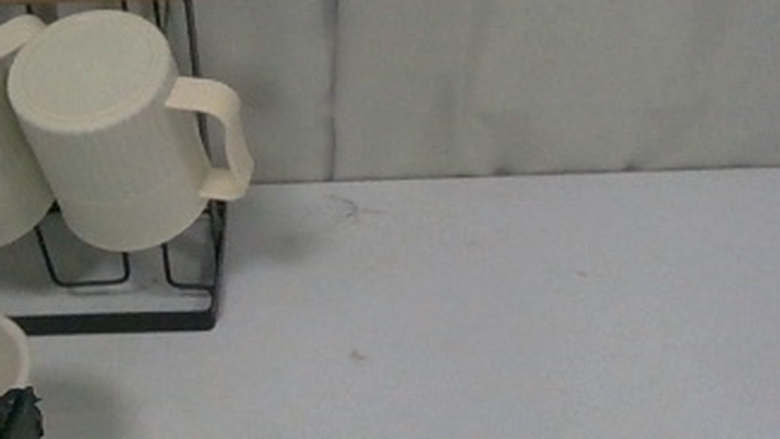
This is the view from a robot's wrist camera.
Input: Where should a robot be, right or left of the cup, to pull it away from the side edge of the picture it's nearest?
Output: right
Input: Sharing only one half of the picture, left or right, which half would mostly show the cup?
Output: left
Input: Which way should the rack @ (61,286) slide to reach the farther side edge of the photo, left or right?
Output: right
